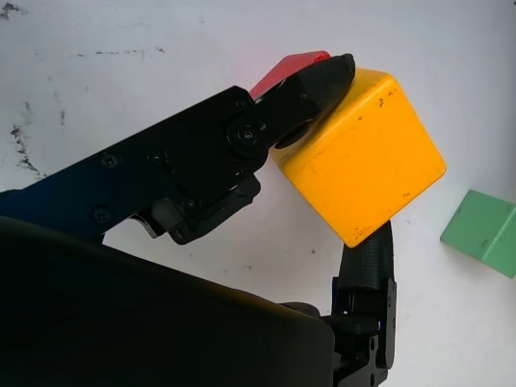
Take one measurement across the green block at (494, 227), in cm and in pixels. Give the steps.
True size ≈ 4.8 cm
Edge pixels: (478, 259), (508, 202)
Apparent size = sqrt((508 - 478)^2 + (259 - 202)^2) = 64 px
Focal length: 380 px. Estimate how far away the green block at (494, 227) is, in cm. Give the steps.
Distance from the camera = focal length * true size / apparent size = 380 * 4.8 / 64 = 28.5 cm
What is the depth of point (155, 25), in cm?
18.9
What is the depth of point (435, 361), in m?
0.38
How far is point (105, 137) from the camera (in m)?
0.20
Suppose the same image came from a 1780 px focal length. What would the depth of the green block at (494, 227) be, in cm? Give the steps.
Distance from the camera = focal length * true size / apparent size = 1780 * 4.8 / 64 = 133.5 cm
